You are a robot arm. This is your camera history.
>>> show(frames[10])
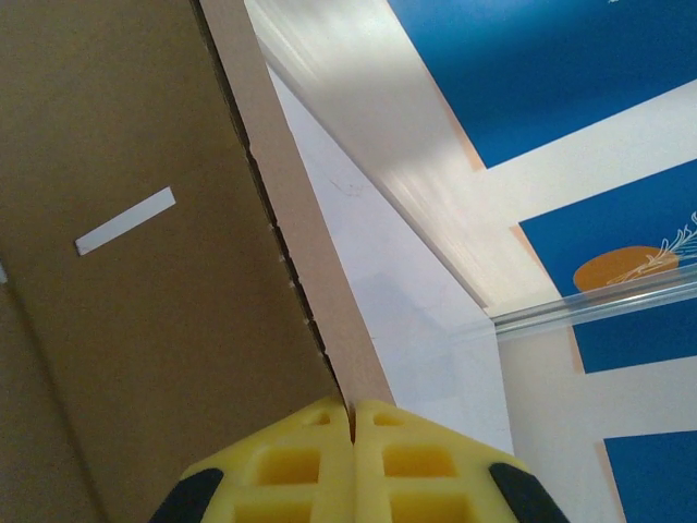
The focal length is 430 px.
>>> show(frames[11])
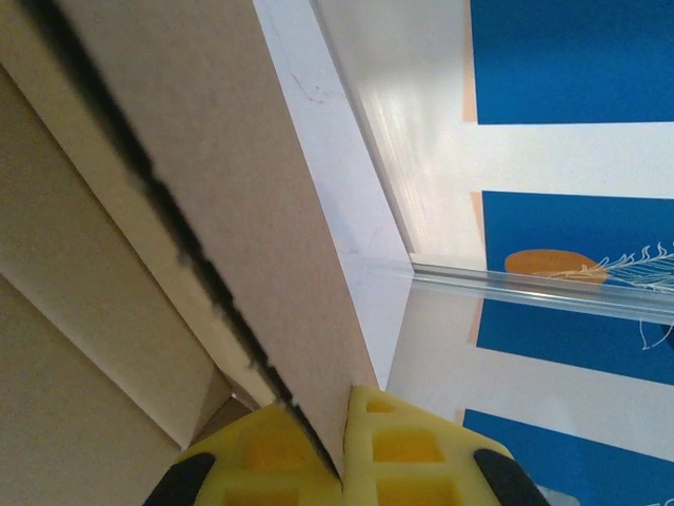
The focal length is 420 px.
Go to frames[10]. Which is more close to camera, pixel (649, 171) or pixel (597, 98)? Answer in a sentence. Looking at pixel (649, 171) and pixel (597, 98), what sits nearer the lens is pixel (597, 98).
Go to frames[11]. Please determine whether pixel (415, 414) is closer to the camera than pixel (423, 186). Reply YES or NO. YES.
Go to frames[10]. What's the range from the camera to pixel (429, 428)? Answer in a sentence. The image puts pixel (429, 428) at a depth of 7.6 cm.
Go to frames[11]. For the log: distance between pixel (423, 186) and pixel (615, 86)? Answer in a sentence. Taking depth into account, pixel (423, 186) and pixel (615, 86) are 26.4 cm apart.
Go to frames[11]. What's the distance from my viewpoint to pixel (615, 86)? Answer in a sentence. Pixel (615, 86) has a depth from the camera of 38.3 cm.
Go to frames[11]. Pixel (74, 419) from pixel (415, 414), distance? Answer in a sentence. The estimated distance from pixel (415, 414) to pixel (74, 419) is 21.8 cm.
